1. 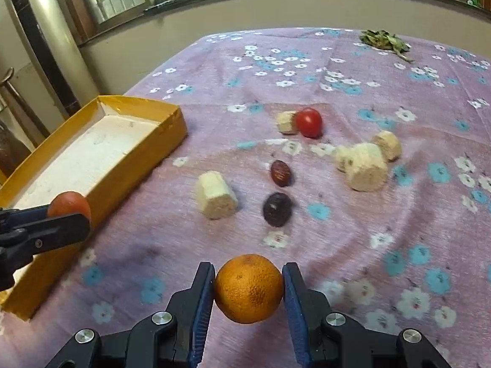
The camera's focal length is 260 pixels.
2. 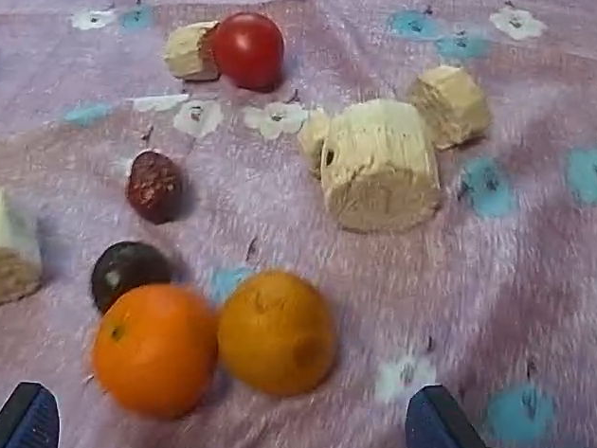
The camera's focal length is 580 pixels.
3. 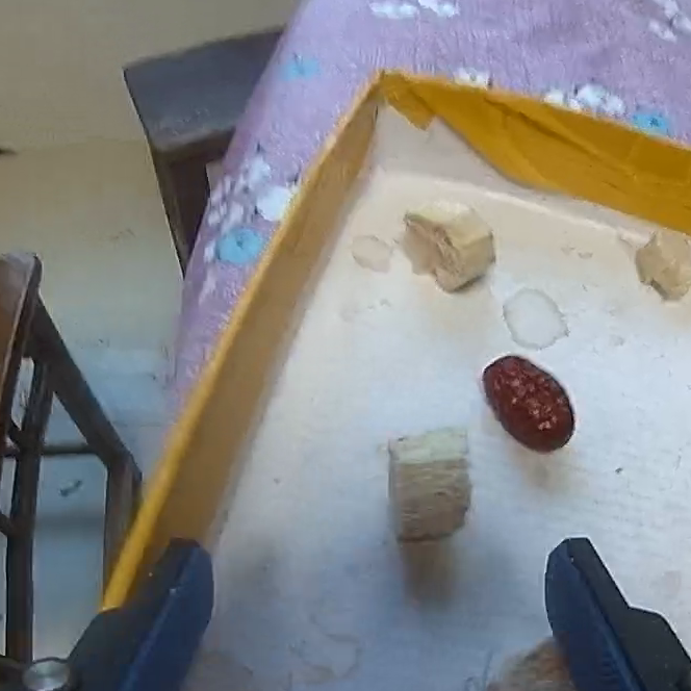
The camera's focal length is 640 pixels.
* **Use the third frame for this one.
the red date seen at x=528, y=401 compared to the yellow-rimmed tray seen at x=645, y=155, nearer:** the red date
